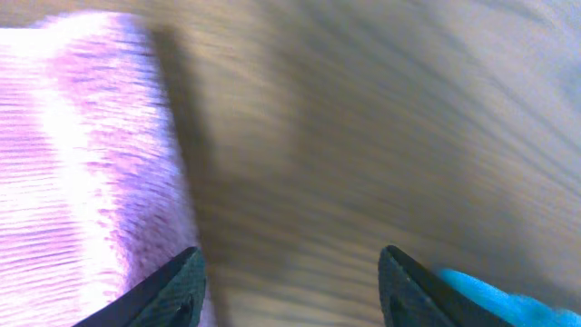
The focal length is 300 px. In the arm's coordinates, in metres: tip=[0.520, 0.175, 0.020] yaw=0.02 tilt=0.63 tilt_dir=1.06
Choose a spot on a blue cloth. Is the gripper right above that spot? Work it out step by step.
Blue cloth: at (519, 309)
Spot straight below the gripper: (266, 255)
Gap right in the image: about 0.131 m
Gap up in the image: about -0.034 m
Image right, in the arm's axes = (cos(yaw), sin(yaw)) = (cos(0.02), sin(0.02)) = (1.000, 0.020)
Image up, in the arm's axes = (-sin(yaw), cos(yaw)) = (-0.020, 1.000)
Move = gap right * image right + gap up * image up = 0.131 * (1.000, 0.020) + (-0.034) * (-0.020, 1.000) = (0.132, -0.031) m
New position = tip + move = (0.520, 0.175) + (0.132, -0.031) = (0.652, 0.144) m
Length of the move = sqrt(0.132^2 + (-0.031)^2) = 0.136 m
Lined up (within 0.02 m)? 0.136 >= 0.02, so no
